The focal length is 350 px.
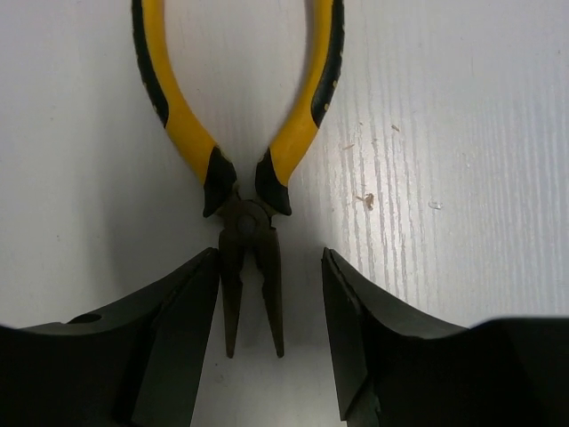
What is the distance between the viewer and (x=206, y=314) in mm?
125

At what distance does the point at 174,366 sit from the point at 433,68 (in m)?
0.145

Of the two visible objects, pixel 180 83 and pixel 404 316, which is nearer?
pixel 404 316

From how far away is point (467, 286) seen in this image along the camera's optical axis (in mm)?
152

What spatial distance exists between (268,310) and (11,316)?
11.8 cm

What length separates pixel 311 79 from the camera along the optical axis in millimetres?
133

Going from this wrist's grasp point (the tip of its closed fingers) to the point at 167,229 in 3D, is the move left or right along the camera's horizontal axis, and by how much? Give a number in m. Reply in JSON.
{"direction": "left", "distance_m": 0.045}

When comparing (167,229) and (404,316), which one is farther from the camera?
(167,229)

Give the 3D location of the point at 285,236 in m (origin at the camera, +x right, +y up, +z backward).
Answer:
(0.000, -0.008, -0.151)

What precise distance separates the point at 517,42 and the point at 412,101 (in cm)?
4.9

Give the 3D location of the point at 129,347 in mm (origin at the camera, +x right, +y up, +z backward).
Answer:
(-28, -24, -63)

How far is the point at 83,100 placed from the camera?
147mm

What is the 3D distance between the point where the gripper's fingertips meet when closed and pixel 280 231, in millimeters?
12

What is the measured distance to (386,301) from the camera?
9.0cm

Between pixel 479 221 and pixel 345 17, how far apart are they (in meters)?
0.103

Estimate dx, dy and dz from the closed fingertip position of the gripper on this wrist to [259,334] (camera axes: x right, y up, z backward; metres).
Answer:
(-0.005, -0.035, -0.007)

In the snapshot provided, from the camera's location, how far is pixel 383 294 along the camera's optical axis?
9.6cm

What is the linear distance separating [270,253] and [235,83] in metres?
0.073

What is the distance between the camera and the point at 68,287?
6.12 inches

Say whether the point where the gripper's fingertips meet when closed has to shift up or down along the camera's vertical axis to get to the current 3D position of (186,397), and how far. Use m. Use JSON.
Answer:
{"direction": "down", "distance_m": 0.035}

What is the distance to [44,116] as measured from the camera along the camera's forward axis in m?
0.148

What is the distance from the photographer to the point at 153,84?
131mm

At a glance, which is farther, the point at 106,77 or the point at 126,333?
the point at 106,77

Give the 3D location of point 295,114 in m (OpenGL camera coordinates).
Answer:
(0.004, 0.040, -0.135)

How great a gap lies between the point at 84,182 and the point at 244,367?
108 mm
